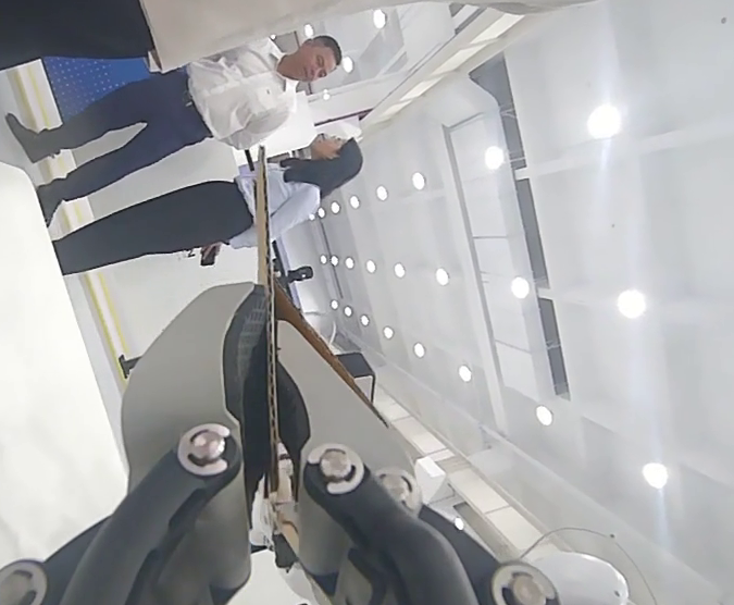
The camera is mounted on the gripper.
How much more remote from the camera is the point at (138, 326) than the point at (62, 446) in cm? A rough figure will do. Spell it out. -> two hundred forty centimetres
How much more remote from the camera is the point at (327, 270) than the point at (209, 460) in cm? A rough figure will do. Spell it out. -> seven hundred five centimetres
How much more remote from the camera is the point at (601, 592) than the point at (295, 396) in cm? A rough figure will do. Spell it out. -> fifty-one centimetres
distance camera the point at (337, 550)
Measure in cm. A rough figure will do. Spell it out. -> eight centimetres
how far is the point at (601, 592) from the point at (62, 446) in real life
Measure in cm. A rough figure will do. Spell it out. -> sixty-four centimetres
